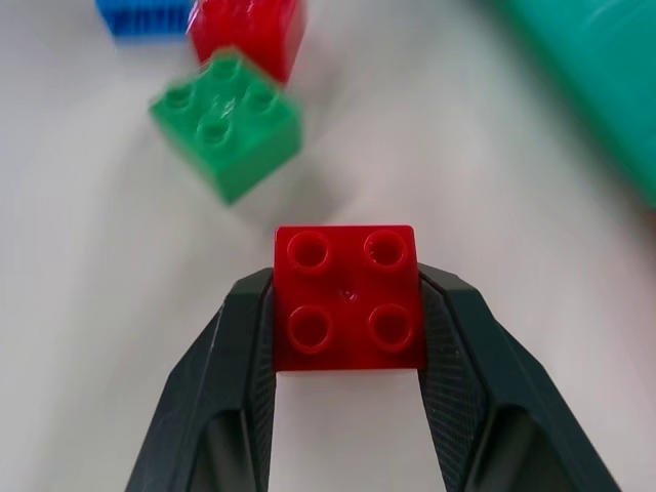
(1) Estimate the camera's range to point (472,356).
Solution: 6.3 cm
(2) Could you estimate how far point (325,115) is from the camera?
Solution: 13.8 cm
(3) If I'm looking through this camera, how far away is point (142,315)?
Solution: 11.5 cm
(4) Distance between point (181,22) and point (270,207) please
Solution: 8.0 cm
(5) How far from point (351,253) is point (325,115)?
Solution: 6.9 cm
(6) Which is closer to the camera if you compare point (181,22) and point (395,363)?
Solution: Point (395,363)
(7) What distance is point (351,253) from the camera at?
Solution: 8.8 cm
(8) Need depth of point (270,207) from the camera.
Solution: 12.8 cm
